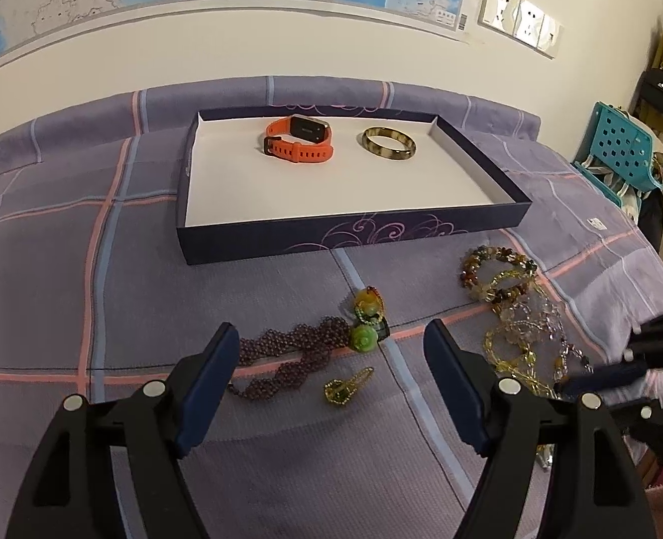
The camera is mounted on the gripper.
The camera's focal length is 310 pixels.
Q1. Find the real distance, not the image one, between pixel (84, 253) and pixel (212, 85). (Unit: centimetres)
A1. About 25.9 centimetres.

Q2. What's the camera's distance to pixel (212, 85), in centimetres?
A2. Approximately 30.7 centimetres.

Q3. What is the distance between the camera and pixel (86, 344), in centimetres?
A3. About 13.1 centimetres from the camera.

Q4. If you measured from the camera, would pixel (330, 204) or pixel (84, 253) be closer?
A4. Pixel (84, 253) is the nearer one.

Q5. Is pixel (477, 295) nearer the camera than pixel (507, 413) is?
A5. No.

